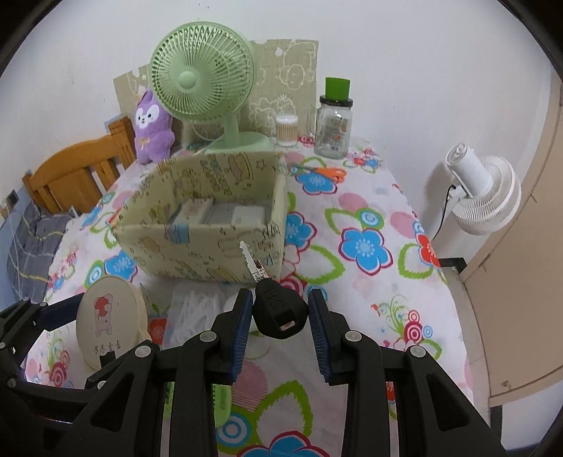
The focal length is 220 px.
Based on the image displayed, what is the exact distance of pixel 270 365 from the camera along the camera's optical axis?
7.82 inches

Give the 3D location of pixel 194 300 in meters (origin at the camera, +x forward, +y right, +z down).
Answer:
(0.232, -0.099, 0.070)

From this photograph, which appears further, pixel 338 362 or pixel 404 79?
pixel 404 79

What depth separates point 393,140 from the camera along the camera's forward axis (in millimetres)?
559

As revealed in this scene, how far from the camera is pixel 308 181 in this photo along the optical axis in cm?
40.8

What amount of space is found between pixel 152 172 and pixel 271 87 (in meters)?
0.396

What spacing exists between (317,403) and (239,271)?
6.52 inches

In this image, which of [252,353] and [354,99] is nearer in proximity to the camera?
[252,353]

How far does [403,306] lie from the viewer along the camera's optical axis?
0.233 m

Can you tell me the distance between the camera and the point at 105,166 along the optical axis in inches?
22.50

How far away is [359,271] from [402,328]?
9.5cm

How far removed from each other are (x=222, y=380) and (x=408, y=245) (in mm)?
322

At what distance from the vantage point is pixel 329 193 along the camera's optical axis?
0.382 meters

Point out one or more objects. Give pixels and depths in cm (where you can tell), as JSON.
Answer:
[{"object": "patterned cardboard box", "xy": [204, 246], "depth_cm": 20.3}, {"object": "cream box", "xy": [109, 316], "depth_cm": 11.0}, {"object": "black-headed key", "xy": [278, 309], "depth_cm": 11.5}, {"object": "white fan", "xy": [482, 197]}]

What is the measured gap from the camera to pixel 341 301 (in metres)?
0.244

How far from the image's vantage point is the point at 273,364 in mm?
199

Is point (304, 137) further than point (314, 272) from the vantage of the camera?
Yes

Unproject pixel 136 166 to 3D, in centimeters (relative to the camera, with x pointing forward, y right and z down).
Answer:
(51.3, -42.5, -22.0)
